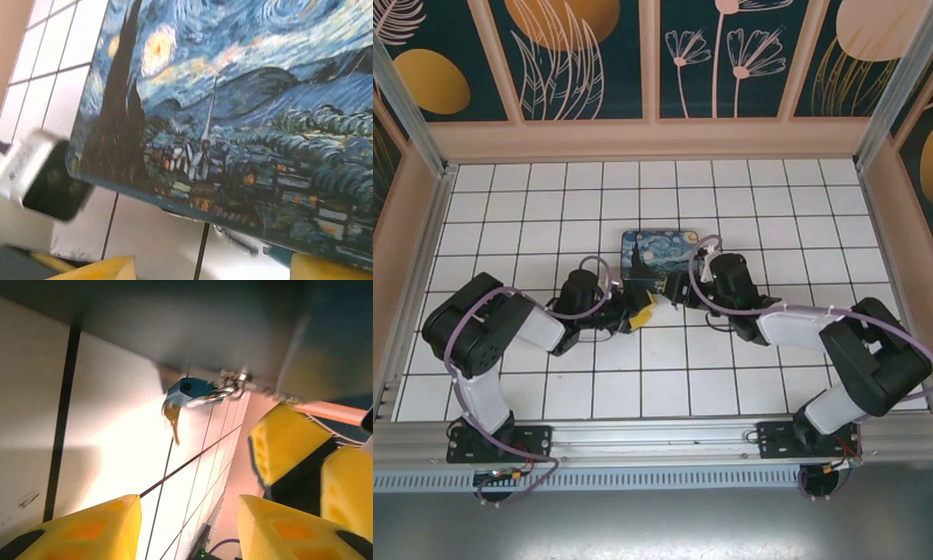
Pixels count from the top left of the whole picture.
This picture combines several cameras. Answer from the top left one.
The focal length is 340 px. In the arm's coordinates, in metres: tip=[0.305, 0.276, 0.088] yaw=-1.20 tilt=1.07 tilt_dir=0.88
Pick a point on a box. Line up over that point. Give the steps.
Box: at (290, 94)
Spot straight below the gripper: (215, 272)
Gap right in the picture ≈ 0.030 m
Gap up in the picture ≈ 0.044 m
Picture right, in the arm's axes = (cos(yaw), sin(yaw)) = (cos(-1.20), sin(-1.20)) = (0.362, -0.932)
Picture up, in the arm's axes = (-sin(yaw), cos(yaw)) = (0.932, 0.362)
Move = gap right × picture right + gap up × picture up = 0.030 × (0.362, -0.932) + 0.044 × (0.932, 0.362) = (0.052, -0.012) m
Target = tip + move = (0.305, 0.276) + (0.052, -0.012) = (0.357, 0.264) m
Distance to move = √(0.052² + (-0.012)²) = 0.053 m
Already lined up (within 0.02 m)? 0.053 ≥ 0.02, so no
